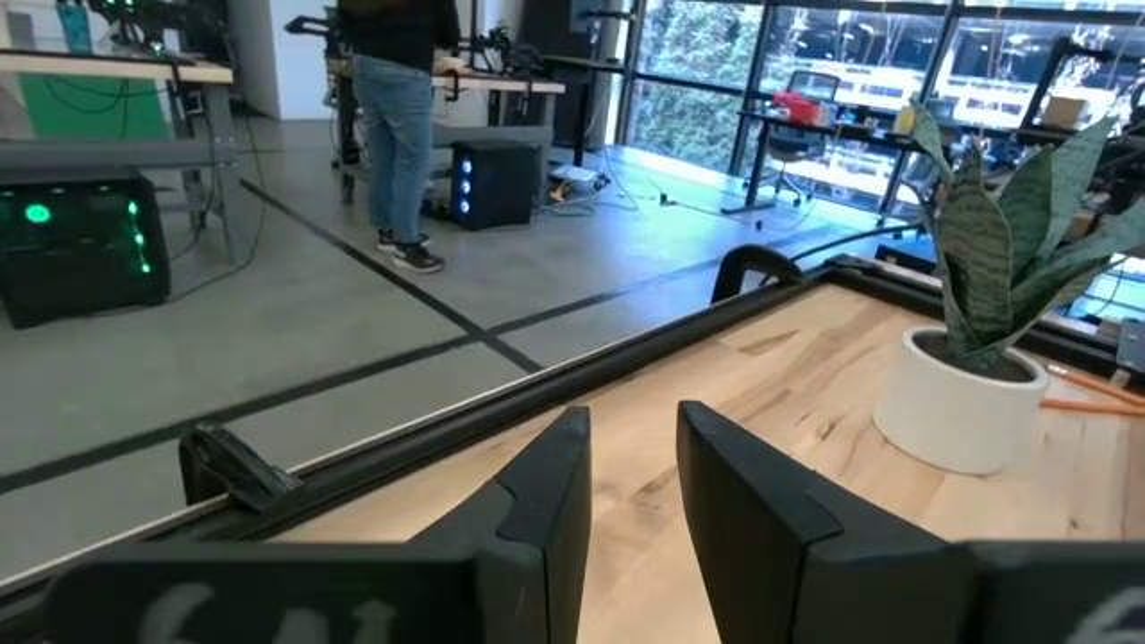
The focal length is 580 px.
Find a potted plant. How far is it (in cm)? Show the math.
Location: (956, 410)
Edge pixels: (990, 472), (1031, 154)
Apparent size = √((1031 - 990)² + (472 - 154)²) = 321 px
Actual size ≈ 22.1 cm
Distance = focal length × actual size / apparent size = 580 × 22.1 / 321 = 39.9 cm
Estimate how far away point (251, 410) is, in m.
1.79
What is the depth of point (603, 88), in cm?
535.1
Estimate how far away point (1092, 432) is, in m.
0.50
